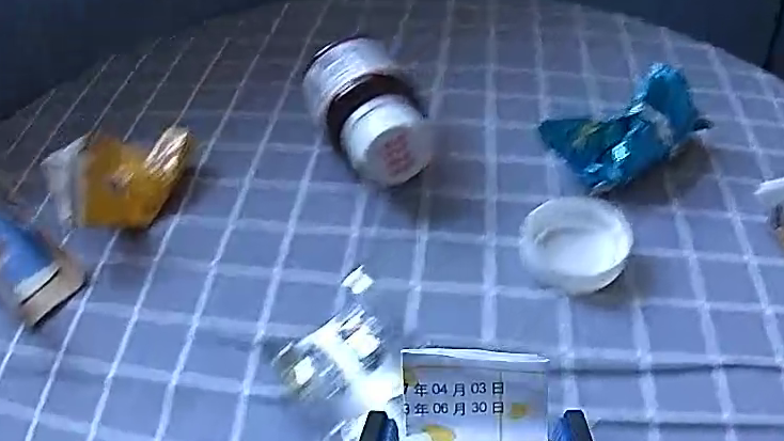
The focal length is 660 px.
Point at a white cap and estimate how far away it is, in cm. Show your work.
Pixel: (385, 140)
Endpoints: (357, 110), (419, 172)
Size in the image = sqrt((419 - 357)^2 + (172 - 110)^2) = 88 px
Actual size ≈ 3.5 cm
Depth = focal length * actual size / size in the image = 660 * 3.5 / 88 = 26.2 cm
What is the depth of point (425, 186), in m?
0.279
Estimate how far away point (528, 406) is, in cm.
11.7
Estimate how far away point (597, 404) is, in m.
0.210
